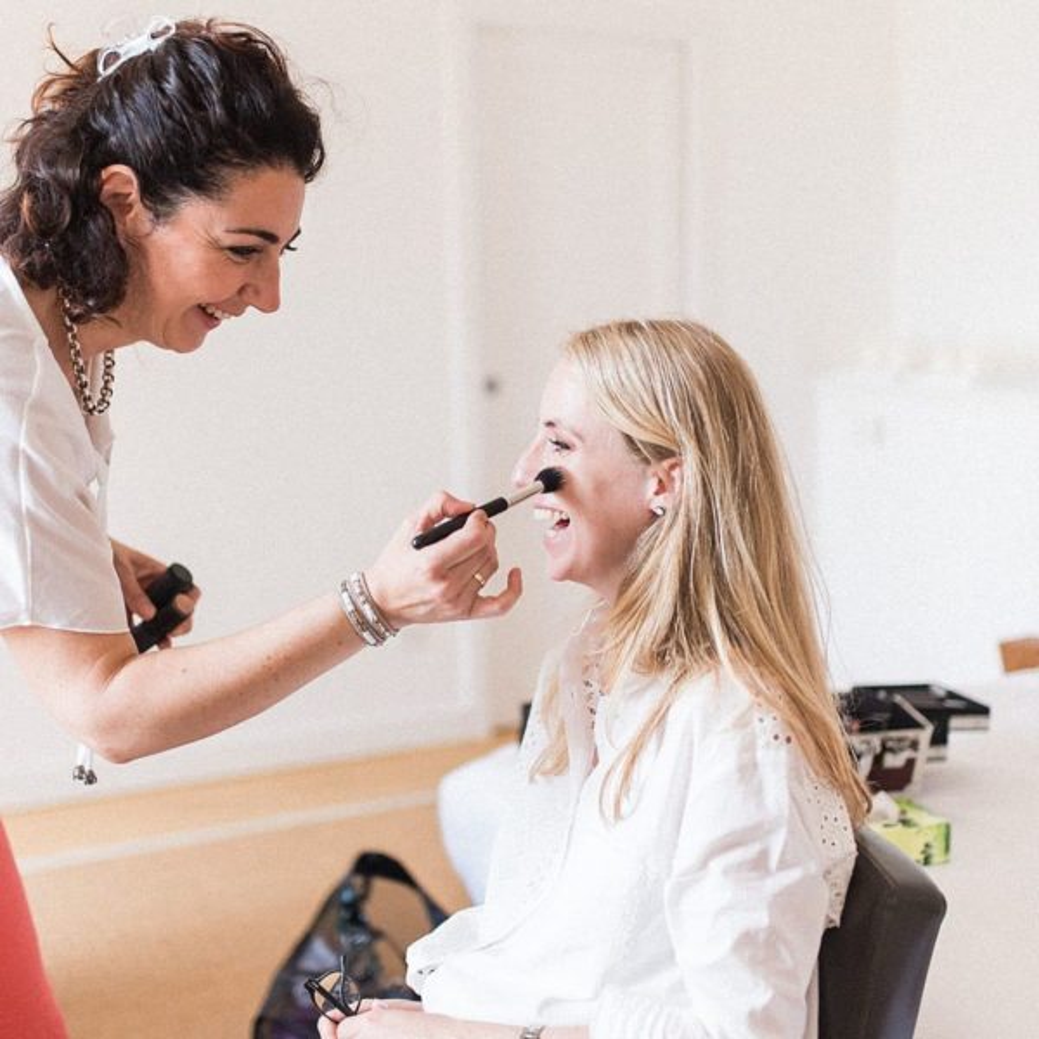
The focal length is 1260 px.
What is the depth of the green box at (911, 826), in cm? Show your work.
Opposite edges: (874, 809), (951, 852)
Physical span ≈ 10.2 cm
Span in the image = sqrt((951 - 874)^2 + (852 - 809)^2) = 88 px
Depth = focal length * physical span / span in the image = 1260 * 10.2 / 88 = 146.0 cm
